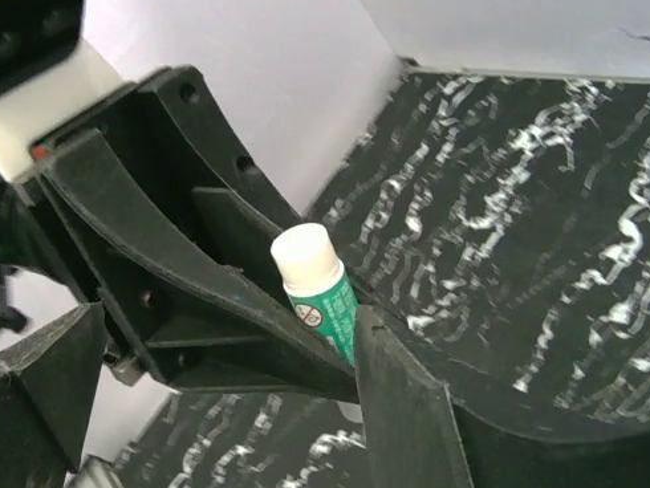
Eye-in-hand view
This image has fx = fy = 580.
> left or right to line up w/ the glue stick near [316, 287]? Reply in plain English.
That's right.
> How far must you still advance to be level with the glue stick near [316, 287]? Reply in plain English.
I'd say 2 centimeters.
